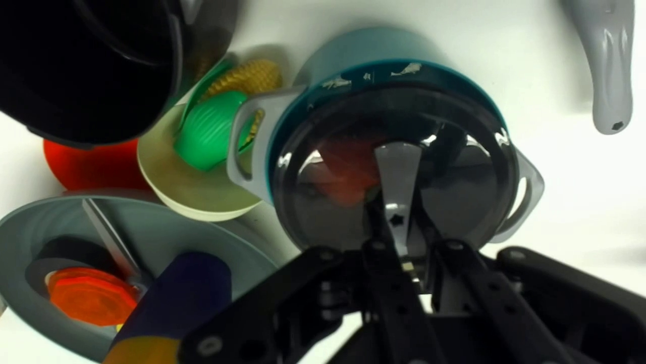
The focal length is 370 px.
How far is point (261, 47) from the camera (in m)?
0.222
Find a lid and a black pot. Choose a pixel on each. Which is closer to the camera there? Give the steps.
Lid: at (326, 183), depth ≈ 16.5 cm
Black pot: at (104, 58), depth ≈ 21.1 cm
Compare the depths: 16.5 < 21.1
Closer: lid
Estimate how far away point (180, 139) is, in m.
0.213
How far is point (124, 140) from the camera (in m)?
0.160
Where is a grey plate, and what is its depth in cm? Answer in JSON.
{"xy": [162, 234], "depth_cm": 28.7}
